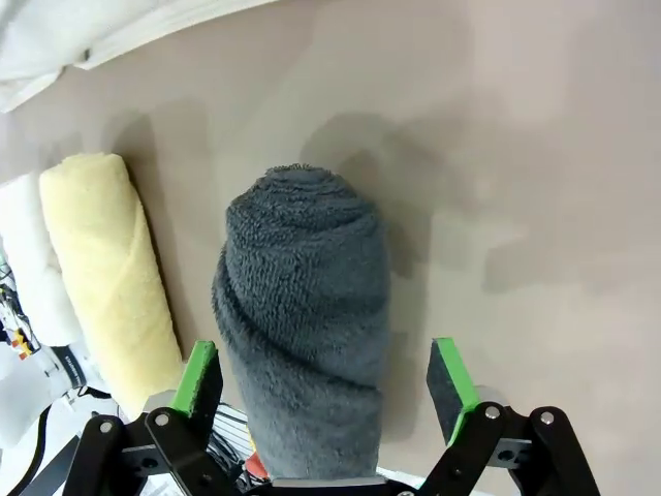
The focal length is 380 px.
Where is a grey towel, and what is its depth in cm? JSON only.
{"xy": [305, 331], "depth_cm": 14.3}
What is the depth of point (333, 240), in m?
0.136
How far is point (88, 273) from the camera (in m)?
0.232
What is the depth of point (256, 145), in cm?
20.2
